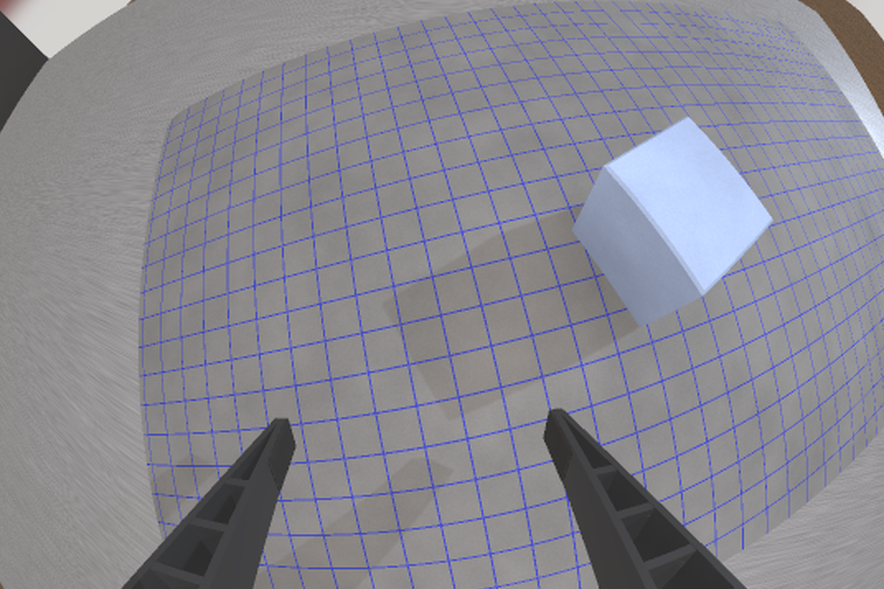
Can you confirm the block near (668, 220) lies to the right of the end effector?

Yes

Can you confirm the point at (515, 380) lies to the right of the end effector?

Yes

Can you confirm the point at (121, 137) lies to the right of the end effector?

No

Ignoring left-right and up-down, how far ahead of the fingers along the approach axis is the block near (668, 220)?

Roughly 0.8 centimeters ahead of the tips.

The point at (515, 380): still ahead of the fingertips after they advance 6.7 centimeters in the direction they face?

No

